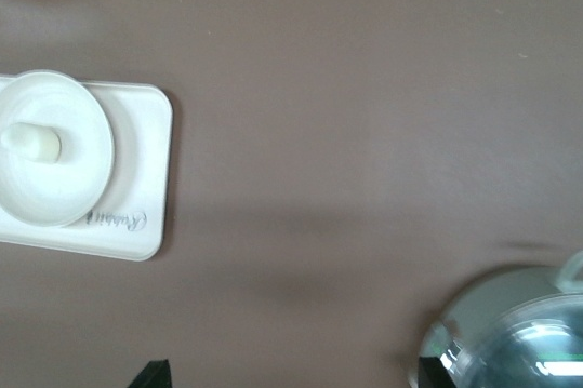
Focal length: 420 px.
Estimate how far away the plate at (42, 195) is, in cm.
54.5
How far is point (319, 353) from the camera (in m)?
0.510
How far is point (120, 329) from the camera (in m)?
0.553
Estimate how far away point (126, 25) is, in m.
0.531
